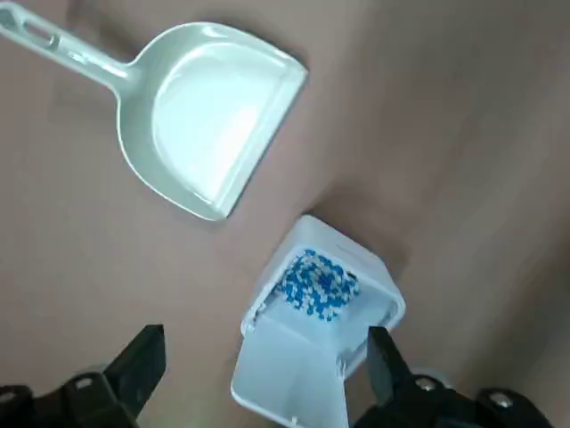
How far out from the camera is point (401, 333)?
544mm

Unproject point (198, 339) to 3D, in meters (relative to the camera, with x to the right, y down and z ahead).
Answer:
(-0.145, 0.197, 0.566)

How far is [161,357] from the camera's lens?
0.141 metres

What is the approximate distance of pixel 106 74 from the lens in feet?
1.299

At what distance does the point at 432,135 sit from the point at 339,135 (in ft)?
0.393

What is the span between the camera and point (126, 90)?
428 mm

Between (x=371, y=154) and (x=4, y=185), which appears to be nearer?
(x=371, y=154)

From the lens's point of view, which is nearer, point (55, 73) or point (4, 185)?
point (55, 73)

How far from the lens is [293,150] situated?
0.463m

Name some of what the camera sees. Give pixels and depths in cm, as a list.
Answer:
- pale cream plastic dustpan [210, 116]: 45.3 cm
- small light-grey trash can [316, 325]: 50.7 cm

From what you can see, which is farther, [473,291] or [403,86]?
[473,291]

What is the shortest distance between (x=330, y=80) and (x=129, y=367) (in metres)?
0.406

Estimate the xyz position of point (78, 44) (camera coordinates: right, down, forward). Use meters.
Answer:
(-0.229, -0.193, 0.377)

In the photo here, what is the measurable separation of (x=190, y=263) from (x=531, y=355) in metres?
0.555

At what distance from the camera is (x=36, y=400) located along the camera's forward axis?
0.098m

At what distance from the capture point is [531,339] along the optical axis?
1.754ft

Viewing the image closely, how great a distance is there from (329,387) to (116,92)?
425mm

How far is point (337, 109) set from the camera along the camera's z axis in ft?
1.455
